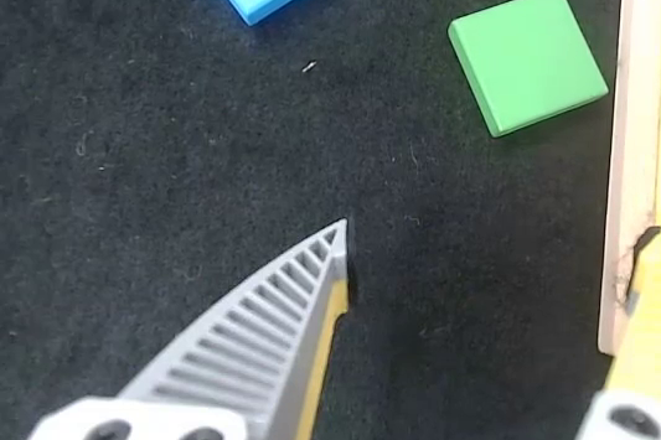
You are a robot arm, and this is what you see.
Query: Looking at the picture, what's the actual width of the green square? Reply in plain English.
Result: The green square is approximately 3.6cm in width.
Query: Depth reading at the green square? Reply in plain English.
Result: Seen from the camera, the green square lies at a depth of 16.1cm.
